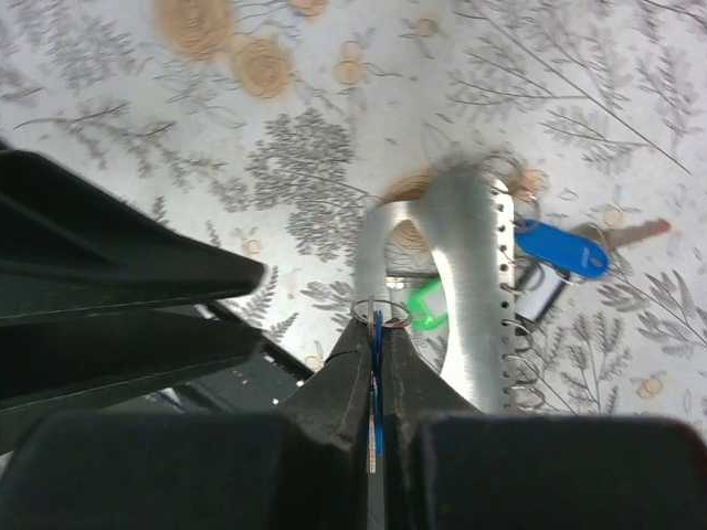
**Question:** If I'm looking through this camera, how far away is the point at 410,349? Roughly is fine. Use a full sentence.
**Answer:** The point at 410,349 is at a depth of 11 centimetres.

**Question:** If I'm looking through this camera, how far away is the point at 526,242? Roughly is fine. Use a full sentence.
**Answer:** The point at 526,242 is at a depth of 23 centimetres.

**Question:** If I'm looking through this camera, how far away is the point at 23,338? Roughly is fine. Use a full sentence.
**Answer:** The point at 23,338 is at a depth of 13 centimetres.

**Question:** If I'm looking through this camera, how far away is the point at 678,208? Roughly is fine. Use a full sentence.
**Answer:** The point at 678,208 is at a depth of 23 centimetres.

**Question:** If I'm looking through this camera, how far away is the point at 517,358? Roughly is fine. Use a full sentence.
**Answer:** The point at 517,358 is at a depth of 26 centimetres.

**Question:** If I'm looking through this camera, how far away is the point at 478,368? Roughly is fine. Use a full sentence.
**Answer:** The point at 478,368 is at a depth of 26 centimetres.

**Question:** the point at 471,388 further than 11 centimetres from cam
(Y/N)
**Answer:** Y

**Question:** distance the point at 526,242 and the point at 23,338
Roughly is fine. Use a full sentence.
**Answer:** The point at 23,338 lies at a distance from the point at 526,242 of about 21 centimetres.

